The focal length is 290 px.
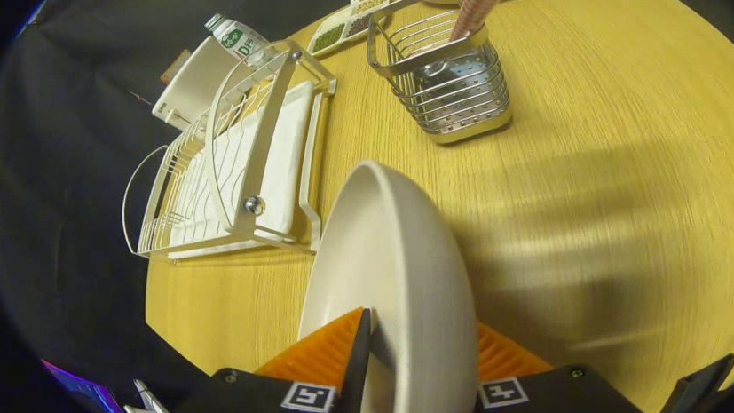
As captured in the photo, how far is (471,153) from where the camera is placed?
19.7 centimetres

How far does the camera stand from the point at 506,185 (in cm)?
17.3

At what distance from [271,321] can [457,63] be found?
29.4 centimetres

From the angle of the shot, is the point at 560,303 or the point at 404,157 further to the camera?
the point at 404,157

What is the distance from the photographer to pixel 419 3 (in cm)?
33.5

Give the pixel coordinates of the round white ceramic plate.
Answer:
(395, 293)

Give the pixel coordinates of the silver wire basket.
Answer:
(447, 80)

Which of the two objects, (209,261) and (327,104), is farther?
(209,261)

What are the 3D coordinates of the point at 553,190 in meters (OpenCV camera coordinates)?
(0.114, -0.011, 0.152)

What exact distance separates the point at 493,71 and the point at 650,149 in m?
0.121

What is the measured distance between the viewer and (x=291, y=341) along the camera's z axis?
23.5cm

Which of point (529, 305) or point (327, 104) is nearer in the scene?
point (529, 305)

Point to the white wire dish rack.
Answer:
[230,160]

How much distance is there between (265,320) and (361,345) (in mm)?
198

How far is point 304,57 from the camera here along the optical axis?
11.85 inches

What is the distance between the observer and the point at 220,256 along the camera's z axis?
0.351 m

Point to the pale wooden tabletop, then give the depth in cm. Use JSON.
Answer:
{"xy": [627, 160], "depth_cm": 12.5}

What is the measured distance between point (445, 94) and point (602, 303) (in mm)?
175

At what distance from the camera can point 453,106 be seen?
178 mm

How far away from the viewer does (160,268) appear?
1.709 feet

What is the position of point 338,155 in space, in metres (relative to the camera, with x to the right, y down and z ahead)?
(-0.029, -0.057, 0.282)
